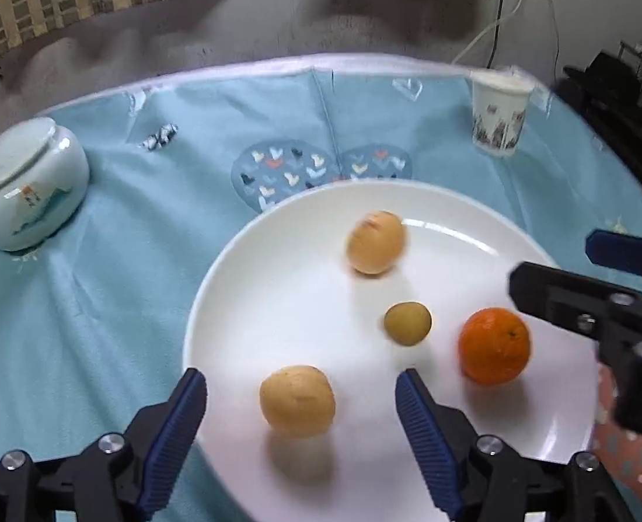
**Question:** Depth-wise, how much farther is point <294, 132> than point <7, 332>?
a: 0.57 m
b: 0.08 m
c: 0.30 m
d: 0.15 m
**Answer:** d: 0.15 m

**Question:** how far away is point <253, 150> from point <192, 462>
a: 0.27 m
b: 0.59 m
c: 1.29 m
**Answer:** a: 0.27 m

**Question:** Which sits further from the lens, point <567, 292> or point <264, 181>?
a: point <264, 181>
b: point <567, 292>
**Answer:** a: point <264, 181>

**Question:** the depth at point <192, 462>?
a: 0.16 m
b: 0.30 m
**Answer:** a: 0.16 m

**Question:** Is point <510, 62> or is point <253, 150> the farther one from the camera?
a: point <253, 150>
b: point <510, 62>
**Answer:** b: point <510, 62>

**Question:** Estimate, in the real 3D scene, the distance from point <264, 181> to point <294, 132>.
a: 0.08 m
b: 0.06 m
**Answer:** a: 0.08 m

